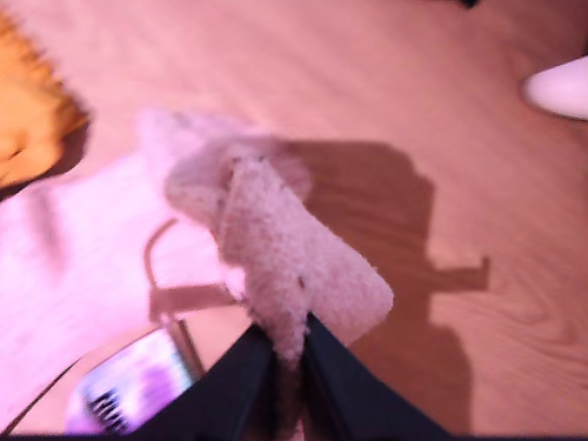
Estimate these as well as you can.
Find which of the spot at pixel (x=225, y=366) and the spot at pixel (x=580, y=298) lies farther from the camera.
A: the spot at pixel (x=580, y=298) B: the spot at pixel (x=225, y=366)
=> A
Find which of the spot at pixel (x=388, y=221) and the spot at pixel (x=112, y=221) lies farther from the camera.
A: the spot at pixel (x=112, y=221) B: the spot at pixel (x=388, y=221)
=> B
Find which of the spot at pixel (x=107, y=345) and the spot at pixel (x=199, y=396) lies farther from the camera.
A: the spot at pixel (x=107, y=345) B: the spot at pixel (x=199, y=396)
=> A
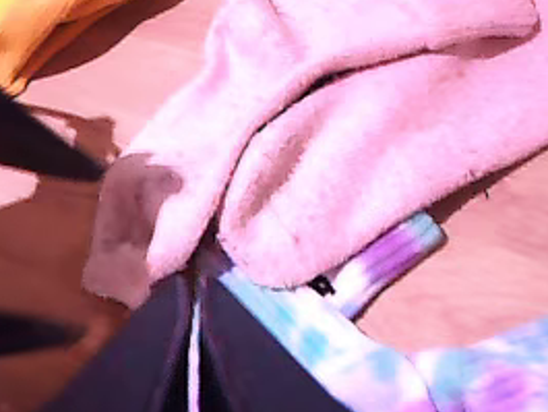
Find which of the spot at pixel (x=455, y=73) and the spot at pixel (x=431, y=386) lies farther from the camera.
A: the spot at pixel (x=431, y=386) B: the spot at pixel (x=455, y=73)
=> B
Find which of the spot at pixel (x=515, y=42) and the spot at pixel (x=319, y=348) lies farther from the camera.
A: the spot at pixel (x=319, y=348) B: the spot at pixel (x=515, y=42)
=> B
